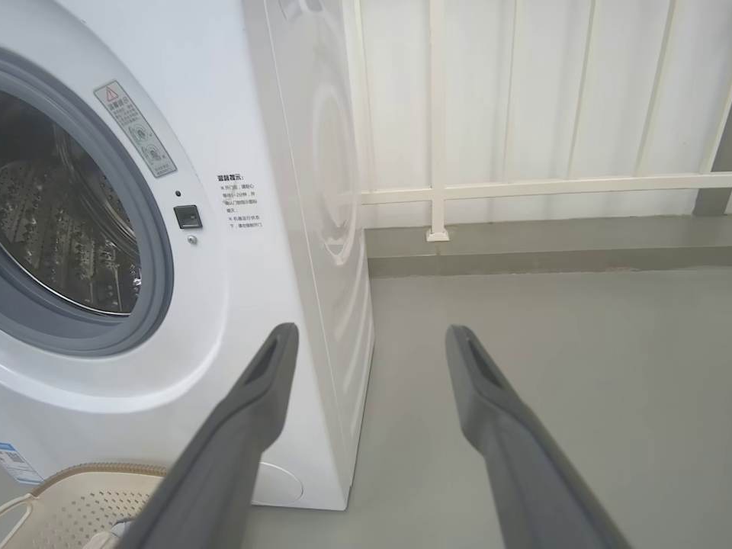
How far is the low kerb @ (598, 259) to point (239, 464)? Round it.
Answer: 124 centimeters
